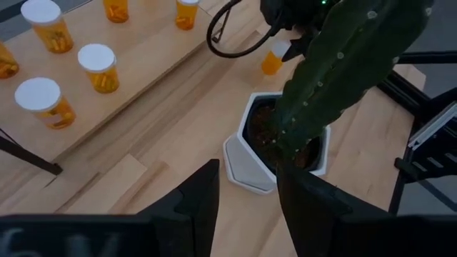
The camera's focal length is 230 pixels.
The white cap near 37,95 would fall on which page of a book spread, left or right, if the image is printed as-is?
left
If a scanner moves across this frame left to right, which of the white cap near 37,95 or the cactus near 372,28 gets scanned earlier?
the white cap
Suppose a depth-based mist overlay is applied to the picture. Which of the white cap near 37,95 or the cactus near 372,28 would be hidden more by the mist?
the white cap
Rotating the picture 90 degrees counterclockwise, which would sit farther right, the white cap near 37,95 or the cactus near 372,28?
the white cap
If the two vertical halves of the frame changed places, would the cactus near 372,28 be found to the right of the centre line?
no
